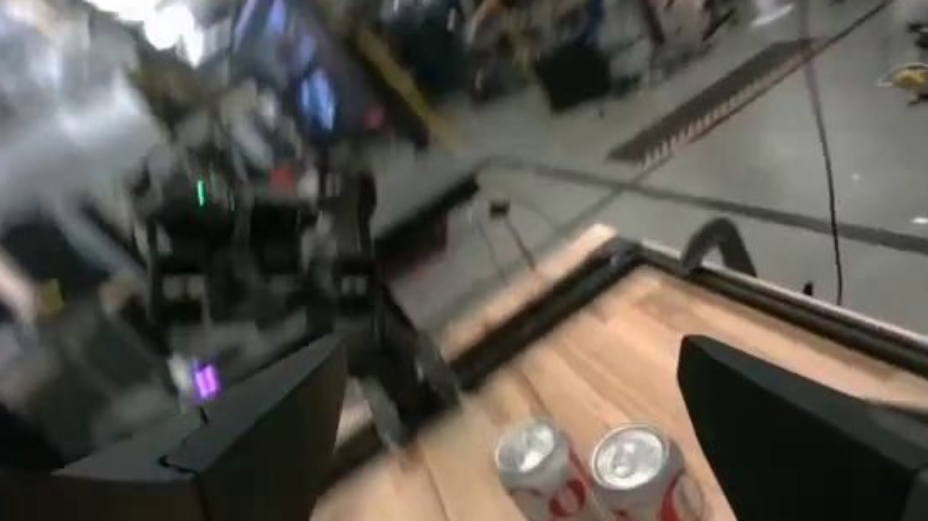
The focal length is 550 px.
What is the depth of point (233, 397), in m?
0.077
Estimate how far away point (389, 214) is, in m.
1.254
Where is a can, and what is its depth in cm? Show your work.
Position in the image: (650, 496)
Edge pixels: (609, 517), (690, 474)
Span in pixels = √((690 − 609)² + (517 − 474)²) = 92 px
Real span ≈ 5.8 cm
Distance from the camera = focal length × real span / span in pixels = 550 × 5.8 / 92 = 34.7 cm
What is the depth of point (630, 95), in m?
4.664
